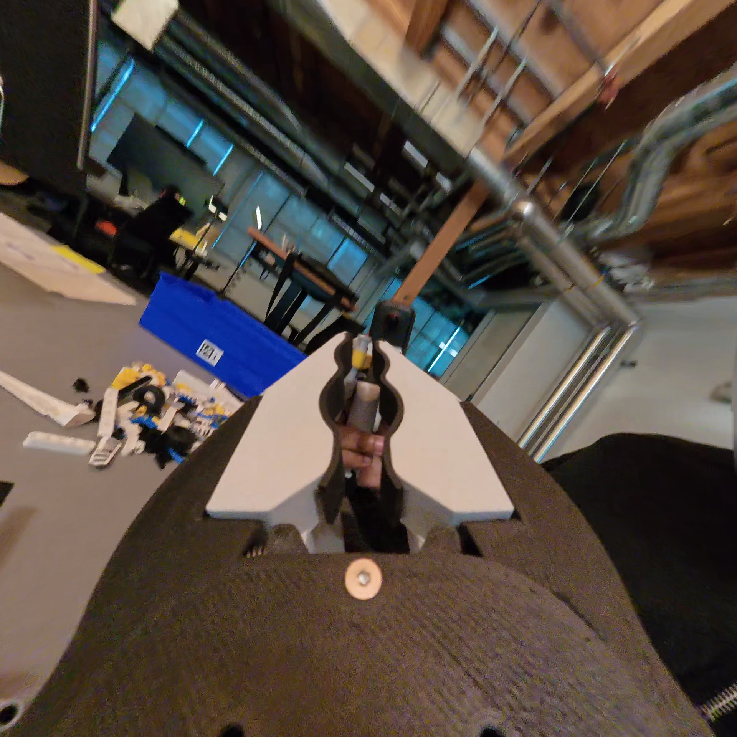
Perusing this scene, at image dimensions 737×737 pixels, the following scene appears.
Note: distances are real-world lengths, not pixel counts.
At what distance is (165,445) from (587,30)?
10.868ft

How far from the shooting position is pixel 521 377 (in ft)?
10.655

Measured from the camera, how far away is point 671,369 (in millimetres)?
2456

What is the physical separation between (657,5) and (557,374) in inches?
103.75

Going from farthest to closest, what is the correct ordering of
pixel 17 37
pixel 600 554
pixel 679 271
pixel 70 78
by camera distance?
pixel 679 271 → pixel 70 78 → pixel 17 37 → pixel 600 554

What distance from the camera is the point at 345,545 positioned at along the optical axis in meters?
0.366

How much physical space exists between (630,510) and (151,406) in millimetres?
484

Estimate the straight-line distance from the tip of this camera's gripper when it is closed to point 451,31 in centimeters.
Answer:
370.5

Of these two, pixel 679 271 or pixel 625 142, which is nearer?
pixel 625 142

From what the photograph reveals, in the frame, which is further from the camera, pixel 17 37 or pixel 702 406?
pixel 702 406

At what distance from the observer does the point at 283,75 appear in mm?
3983

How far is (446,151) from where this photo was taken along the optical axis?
253.4cm

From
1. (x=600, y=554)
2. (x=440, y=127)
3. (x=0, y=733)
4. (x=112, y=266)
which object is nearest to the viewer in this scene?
(x=600, y=554)

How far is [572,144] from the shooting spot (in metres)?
2.745

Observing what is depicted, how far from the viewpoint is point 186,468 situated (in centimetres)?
7.3

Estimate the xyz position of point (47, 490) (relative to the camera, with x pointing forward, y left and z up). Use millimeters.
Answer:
(207, 215, -82)

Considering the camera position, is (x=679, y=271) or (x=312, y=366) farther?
(x=679, y=271)

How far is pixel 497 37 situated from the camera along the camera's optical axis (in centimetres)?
241.4

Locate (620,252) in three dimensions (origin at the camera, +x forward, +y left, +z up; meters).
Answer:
(3.164, -2.579, 1.192)

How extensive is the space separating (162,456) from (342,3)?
318.8 cm

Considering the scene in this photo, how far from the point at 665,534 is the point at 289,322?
2.780m

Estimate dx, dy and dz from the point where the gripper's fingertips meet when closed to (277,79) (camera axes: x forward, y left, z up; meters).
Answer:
(3.962, 1.208, 3.834)

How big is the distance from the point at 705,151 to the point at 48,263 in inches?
144.20

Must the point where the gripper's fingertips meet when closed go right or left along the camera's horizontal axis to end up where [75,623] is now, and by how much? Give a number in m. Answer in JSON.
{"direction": "left", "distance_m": 0.149}

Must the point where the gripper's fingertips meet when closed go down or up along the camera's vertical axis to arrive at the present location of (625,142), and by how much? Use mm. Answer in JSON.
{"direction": "up", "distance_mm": 1777}

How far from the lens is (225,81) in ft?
15.074

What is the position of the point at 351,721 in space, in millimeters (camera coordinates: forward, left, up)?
(37, 2, -43)
